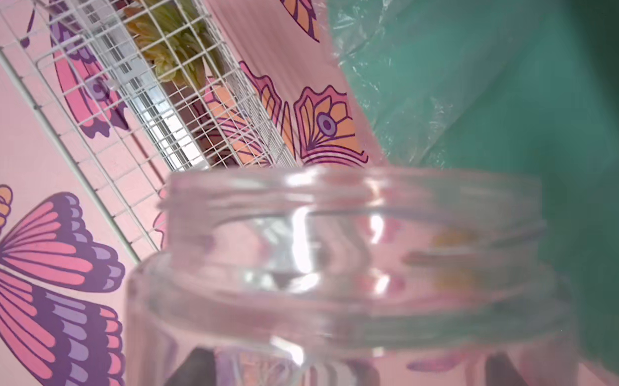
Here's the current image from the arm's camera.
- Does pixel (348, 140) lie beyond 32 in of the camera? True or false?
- false
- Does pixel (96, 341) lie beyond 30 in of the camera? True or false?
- false
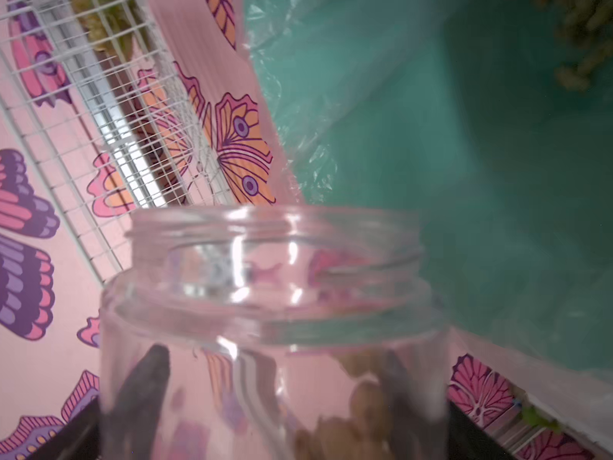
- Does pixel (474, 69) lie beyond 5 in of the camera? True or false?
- true
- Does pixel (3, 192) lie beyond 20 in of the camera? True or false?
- false
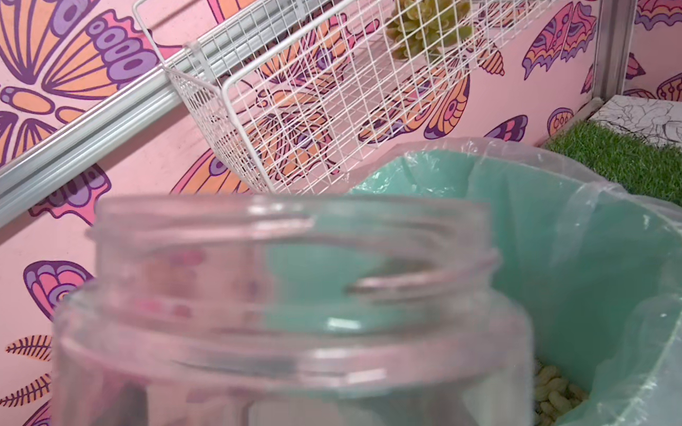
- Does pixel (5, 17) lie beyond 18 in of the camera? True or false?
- false
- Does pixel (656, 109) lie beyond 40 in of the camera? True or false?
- false
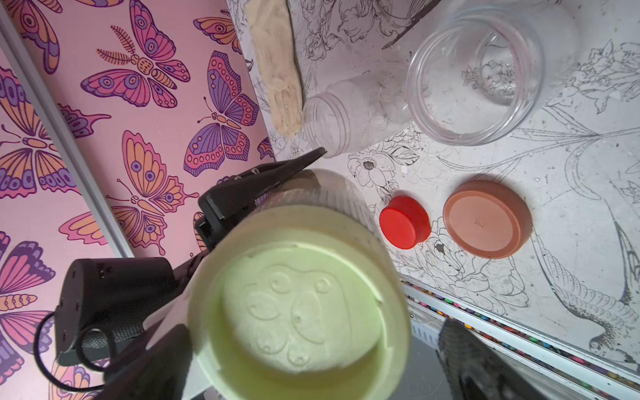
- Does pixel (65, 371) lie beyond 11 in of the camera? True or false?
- true
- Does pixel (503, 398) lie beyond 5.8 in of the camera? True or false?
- false
